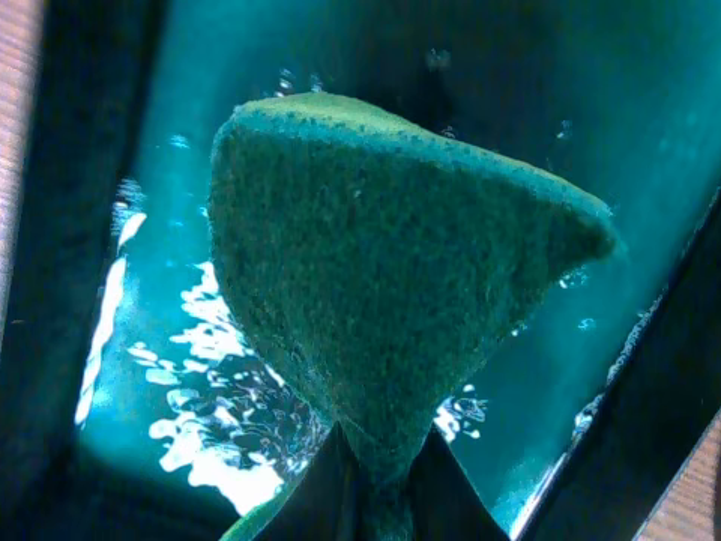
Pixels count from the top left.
Q: Need depth of the surface at (187, 480) from the camera. Use cm. Tell me briefly.
A: The camera is 19.0cm from the surface at (187, 480).
Q: Camera-to-surface at (382, 328) range in cm? Tell me briefly.
A: Looks like 7.5cm.
Q: Tell me if the surface at (149, 78) is farther away than the surface at (335, 260).
A: yes
Q: Give the depth of the surface at (108, 42) relative to the camera. Use cm. Tell me briefly.
A: Somewhere near 12.8cm.
Q: What's the spatial distance between the surface at (335, 260) and the surface at (382, 328) in cm? Tell me briefly.
A: It comes to 1.3cm.
Q: What's the camera depth reading for the surface at (44, 356) in cm? Tell me briefly.
A: 15.2cm from the camera.
Q: how far away is the surface at (702, 191) from the camera in this shot
Use cm. Tell me briefly.
A: Roughly 14.6cm from the viewpoint.
